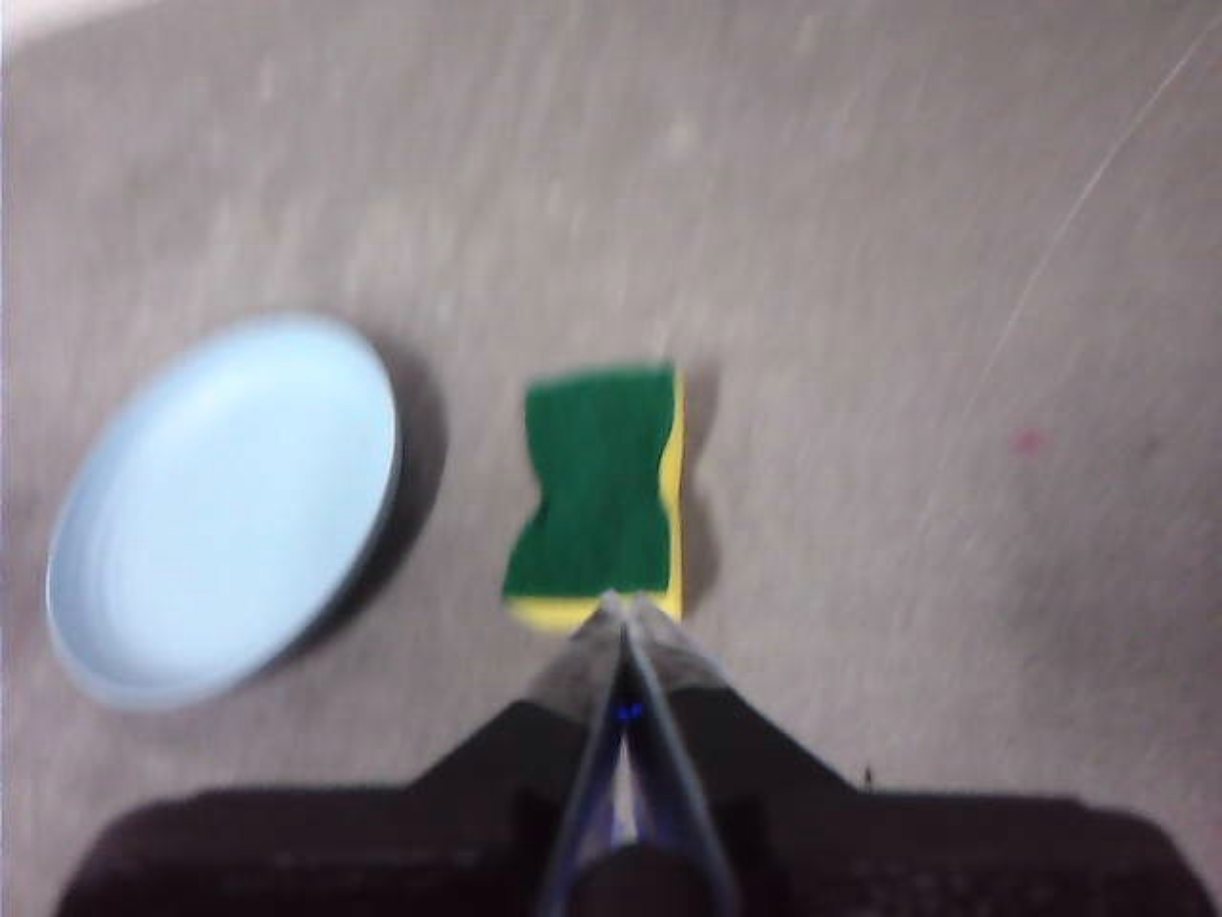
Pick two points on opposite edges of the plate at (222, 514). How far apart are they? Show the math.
Physical span ≈ 19.3 cm
Opposite edges: (59, 658), (382, 365)
Apparent span = √((382 − 59)² + (658 − 365)²) = 436 px
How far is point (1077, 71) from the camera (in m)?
0.37
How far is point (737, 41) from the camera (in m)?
0.46
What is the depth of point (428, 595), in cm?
37.1
